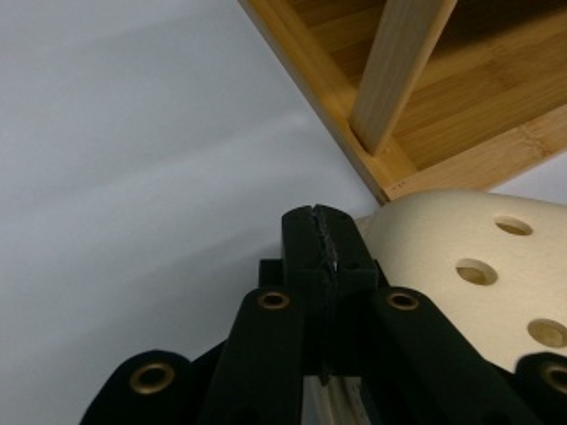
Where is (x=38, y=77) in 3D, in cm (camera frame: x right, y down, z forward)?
(-12.4, -6.8, 19.1)

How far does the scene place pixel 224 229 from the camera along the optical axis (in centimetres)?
16.2

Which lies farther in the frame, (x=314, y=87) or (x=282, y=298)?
(x=314, y=87)

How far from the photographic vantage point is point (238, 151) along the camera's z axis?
17.8cm

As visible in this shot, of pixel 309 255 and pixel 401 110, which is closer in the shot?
pixel 309 255

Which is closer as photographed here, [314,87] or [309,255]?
[309,255]

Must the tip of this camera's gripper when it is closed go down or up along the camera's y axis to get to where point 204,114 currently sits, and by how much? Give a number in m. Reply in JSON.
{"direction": "up", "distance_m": 0.055}

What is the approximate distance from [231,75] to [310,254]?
0.461ft

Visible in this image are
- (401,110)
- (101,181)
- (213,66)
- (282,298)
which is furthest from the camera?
(213,66)

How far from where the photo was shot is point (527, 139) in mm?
178

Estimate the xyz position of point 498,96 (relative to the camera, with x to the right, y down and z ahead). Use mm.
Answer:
(108, -58, 193)

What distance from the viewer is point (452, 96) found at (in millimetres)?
191

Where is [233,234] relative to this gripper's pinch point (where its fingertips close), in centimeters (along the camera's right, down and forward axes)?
(-3.0, 0.2, 4.8)

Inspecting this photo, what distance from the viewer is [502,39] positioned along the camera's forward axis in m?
0.211

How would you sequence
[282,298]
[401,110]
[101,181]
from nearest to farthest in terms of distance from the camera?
[282,298] < [401,110] < [101,181]

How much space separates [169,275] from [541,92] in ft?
0.661

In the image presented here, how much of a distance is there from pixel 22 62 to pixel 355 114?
0.171 m

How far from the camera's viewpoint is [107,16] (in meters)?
0.210

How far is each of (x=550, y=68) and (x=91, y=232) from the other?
0.242m

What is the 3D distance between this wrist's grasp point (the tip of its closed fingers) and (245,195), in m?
0.063

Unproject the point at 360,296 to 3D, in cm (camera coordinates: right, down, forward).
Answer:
(1.6, 1.7, 7.9)

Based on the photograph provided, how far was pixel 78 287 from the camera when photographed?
5.94 inches

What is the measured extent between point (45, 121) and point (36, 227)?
2.16 inches

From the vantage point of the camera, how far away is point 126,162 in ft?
0.569

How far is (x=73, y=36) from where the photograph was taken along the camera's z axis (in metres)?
0.203

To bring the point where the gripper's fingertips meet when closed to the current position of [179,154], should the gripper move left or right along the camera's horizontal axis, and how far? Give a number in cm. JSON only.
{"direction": "left", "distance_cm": 5.6}

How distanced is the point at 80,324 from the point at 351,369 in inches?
4.44
